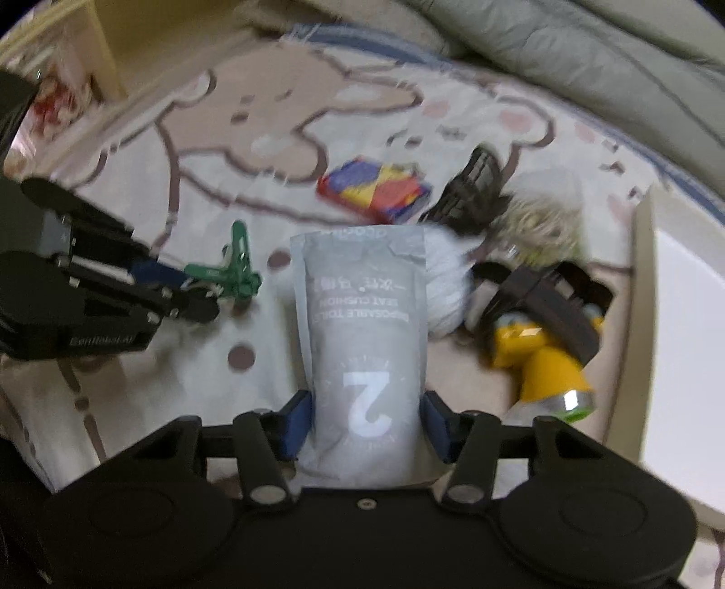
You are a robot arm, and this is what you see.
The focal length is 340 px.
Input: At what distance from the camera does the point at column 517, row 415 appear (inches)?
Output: roughly 6.8 in
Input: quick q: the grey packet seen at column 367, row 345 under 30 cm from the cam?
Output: yes
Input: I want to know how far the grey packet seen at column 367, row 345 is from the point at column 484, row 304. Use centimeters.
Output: roughly 11.7 cm
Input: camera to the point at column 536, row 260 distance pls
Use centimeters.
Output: roughly 24.4 cm
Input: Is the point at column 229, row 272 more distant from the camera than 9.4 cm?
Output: yes
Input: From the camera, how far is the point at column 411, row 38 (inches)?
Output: roughly 18.0 in
